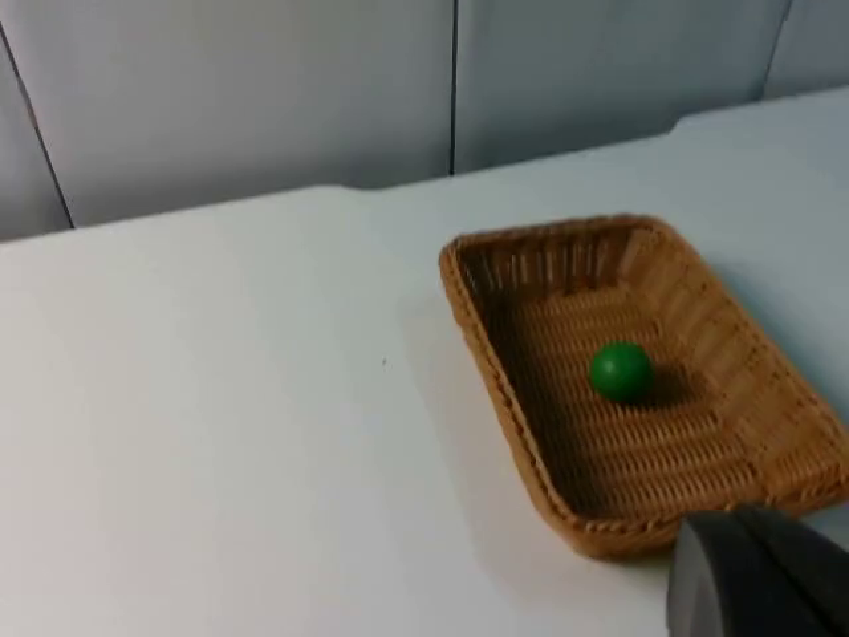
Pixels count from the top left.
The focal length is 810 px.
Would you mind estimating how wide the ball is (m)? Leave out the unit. 0.043
